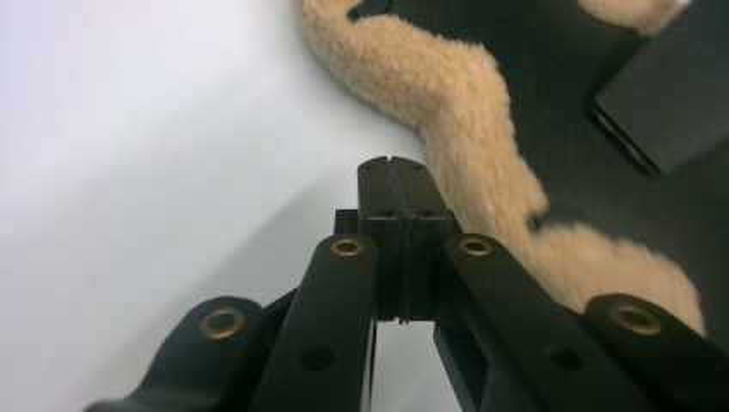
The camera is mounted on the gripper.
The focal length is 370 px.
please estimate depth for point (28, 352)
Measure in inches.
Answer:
4.7
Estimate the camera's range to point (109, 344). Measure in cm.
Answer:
12.3
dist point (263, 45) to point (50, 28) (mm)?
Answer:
87
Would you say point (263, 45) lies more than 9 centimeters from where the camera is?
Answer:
yes
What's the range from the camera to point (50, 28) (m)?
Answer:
0.156
